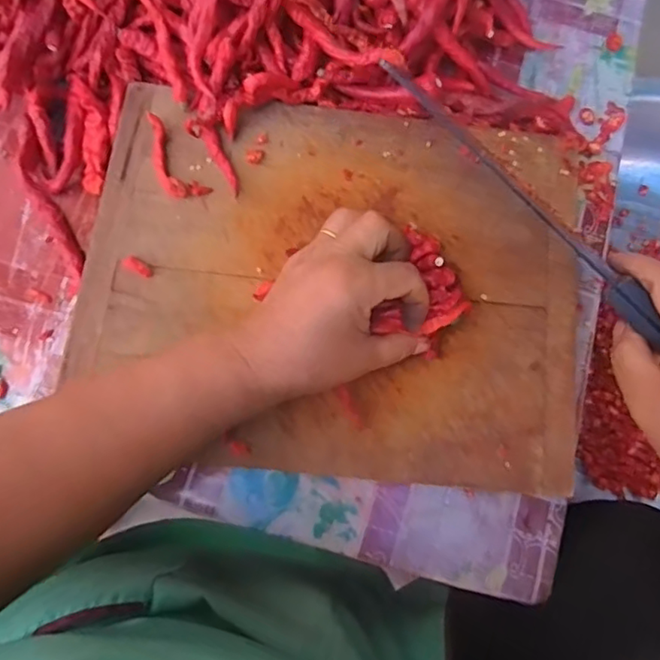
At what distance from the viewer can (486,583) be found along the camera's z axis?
38.9cm

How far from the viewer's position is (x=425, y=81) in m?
0.403

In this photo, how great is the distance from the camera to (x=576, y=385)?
1.350ft

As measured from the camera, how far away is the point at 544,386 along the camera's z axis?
388 millimetres

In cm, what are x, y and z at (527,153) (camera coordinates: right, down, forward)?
(14.7, -13.1, 41.3)

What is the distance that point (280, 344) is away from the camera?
32.4cm

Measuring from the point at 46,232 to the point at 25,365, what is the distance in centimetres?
9.8

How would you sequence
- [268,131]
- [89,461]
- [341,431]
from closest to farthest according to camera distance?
1. [89,461]
2. [341,431]
3. [268,131]

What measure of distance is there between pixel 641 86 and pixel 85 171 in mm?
770

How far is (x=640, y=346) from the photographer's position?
0.311m

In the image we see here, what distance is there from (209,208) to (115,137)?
0.090 m

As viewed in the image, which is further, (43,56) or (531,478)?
(43,56)

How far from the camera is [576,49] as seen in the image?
460mm

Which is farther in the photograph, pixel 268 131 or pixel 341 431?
pixel 268 131

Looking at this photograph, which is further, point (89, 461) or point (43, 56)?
point (43, 56)

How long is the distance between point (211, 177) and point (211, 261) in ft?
0.210

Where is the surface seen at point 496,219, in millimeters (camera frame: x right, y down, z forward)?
(121, -80, 406)

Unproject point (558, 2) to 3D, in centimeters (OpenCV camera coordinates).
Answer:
(19.8, -28.2, 46.5)

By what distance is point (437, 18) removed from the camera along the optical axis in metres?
0.400

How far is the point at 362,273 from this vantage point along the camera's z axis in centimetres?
32.4

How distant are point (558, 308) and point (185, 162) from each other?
28.7 centimetres

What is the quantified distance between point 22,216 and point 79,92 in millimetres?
102

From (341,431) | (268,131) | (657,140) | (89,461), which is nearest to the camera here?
(89,461)
